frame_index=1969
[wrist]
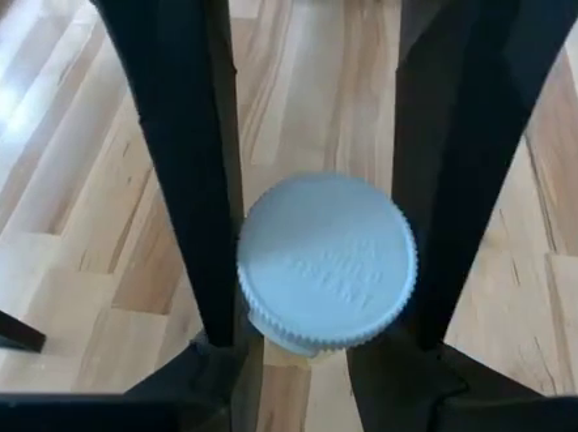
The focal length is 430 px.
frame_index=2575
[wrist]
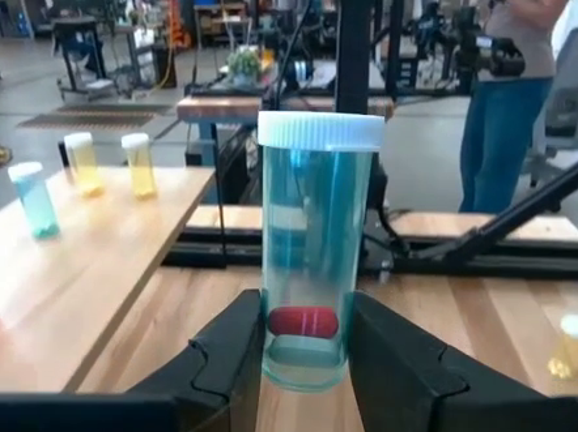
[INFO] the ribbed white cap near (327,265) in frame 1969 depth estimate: 0.066 m.
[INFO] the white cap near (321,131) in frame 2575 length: 0.027 m.
